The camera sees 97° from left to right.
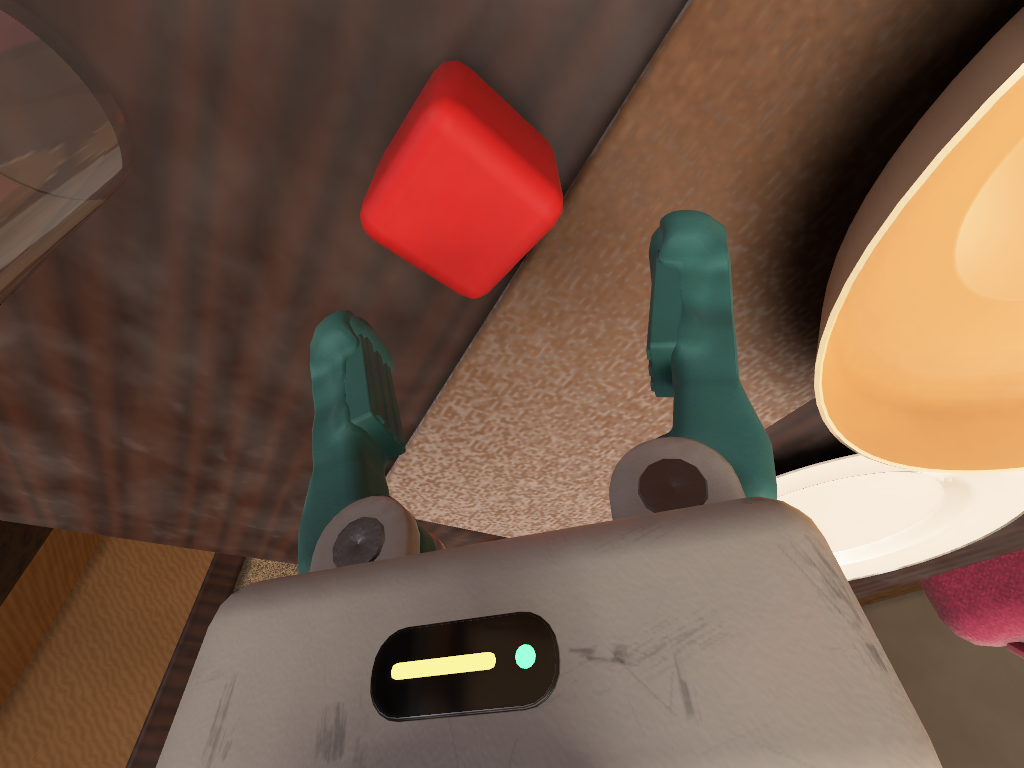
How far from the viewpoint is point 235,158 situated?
16.9 centimetres

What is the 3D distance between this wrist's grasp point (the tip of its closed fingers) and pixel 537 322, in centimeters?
10.2

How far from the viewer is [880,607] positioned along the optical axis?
318.3 cm

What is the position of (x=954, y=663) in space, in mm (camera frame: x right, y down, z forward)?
(2704, 1708, 2775)

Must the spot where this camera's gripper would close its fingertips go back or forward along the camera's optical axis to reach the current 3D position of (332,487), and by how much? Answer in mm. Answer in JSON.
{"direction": "back", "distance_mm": 35}

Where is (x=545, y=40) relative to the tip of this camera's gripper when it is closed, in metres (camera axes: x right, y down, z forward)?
(0.012, -0.086, 0.024)

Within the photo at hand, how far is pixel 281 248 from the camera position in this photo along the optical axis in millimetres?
197

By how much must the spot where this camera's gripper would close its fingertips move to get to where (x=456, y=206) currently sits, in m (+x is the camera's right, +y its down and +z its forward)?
(-0.015, -0.029, 0.012)

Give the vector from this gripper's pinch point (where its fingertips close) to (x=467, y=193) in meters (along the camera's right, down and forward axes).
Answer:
(-0.012, -0.031, 0.009)

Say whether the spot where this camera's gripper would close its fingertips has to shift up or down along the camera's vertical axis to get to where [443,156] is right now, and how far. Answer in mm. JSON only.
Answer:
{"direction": "up", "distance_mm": 38}

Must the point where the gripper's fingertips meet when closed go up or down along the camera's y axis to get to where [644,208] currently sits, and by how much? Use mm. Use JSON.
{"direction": "up", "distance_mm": 46}

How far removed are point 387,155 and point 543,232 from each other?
0.181ft

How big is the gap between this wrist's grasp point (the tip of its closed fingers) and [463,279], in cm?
3.7

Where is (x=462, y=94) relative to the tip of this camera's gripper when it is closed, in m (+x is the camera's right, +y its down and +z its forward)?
(-0.012, -0.056, 0.003)

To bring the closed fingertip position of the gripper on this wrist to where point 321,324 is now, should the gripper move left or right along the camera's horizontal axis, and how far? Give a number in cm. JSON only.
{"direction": "left", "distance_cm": 4.7}

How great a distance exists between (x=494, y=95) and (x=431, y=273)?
2.34 inches

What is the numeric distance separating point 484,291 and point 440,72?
66 mm

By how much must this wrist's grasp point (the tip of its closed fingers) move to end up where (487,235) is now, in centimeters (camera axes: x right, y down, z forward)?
(-0.6, -2.3, 1.9)

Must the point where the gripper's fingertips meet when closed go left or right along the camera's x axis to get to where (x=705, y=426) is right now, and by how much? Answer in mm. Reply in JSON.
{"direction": "right", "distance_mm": 31}

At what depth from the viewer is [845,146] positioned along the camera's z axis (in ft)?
0.54
